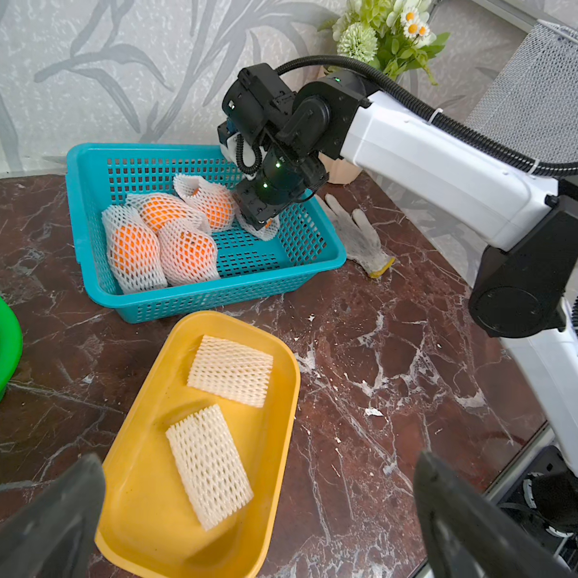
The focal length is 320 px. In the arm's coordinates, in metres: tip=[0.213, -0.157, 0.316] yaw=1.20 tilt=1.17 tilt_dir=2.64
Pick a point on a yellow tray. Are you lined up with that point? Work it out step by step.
Yellow tray: at (151, 538)
Spot straight below the gripper: (172, 539)
Error right in the image ≈ -0.022 m
Error up in the image ≈ 0.000 m
Image right, in the arm's axes = (cos(yaw), sin(yaw)) = (cos(1.20), sin(1.20)) = (0.362, 0.932)
Image up, in the arm's axes = (-sin(yaw), cos(yaw)) = (-0.932, 0.362)
Move = error right * image right + error up * image up = -0.022 * (0.362, 0.932) + 0.000 * (-0.932, 0.362) = (-0.008, -0.021) m
New position = tip + move = (0.213, -0.157) + (-0.008, -0.021) = (0.205, -0.178) m
Length of the move = sqrt((-0.008)^2 + (-0.021)^2) = 0.022 m
Lined up (within 0.02 m)? 0.022 >= 0.02, so no
